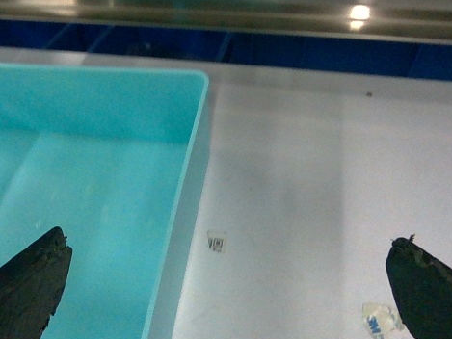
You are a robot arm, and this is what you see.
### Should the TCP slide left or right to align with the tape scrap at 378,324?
Right!

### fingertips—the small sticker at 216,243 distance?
25.4 cm away.

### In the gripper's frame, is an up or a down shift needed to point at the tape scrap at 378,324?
To aim directly at the tape scrap at 378,324, the end effector must shift, in its own frame, down.

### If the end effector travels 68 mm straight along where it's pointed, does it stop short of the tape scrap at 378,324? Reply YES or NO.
YES

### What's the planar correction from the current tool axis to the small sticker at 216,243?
Move the gripper 0.9 cm right and 17.3 cm down.

